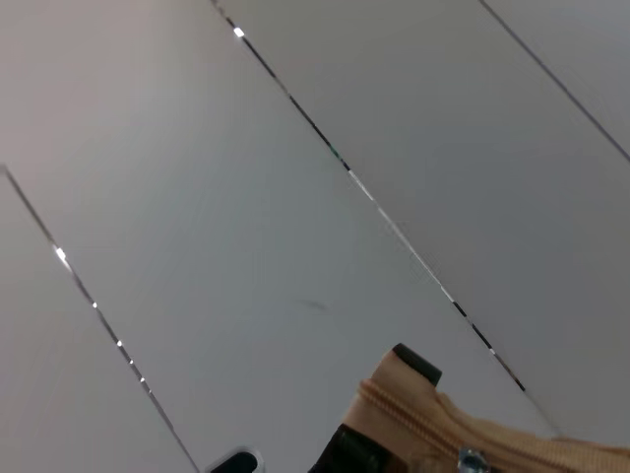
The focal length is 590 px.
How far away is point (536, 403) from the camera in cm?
78.3

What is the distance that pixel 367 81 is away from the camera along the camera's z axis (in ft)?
2.809

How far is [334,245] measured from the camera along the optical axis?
834mm

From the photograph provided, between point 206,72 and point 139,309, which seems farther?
point 206,72

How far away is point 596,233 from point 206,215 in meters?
0.520

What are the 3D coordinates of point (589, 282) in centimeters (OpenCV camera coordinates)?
(35.1, 5.8, 79.0)

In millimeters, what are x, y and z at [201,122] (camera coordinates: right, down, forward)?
(-179, -171, 889)

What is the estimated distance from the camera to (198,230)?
82.8cm

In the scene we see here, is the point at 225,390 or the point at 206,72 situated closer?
the point at 225,390

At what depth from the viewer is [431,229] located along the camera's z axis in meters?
0.824

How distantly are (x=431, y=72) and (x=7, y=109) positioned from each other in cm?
60.9

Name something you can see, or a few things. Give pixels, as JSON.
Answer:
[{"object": "tan zipper track", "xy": [413, 423]}]

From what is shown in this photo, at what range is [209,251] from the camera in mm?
818

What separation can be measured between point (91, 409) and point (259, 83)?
51.8cm

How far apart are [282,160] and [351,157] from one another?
10.3 cm

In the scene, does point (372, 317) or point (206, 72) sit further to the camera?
point (206, 72)

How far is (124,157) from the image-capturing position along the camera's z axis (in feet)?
2.811

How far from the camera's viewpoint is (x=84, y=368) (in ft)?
2.478
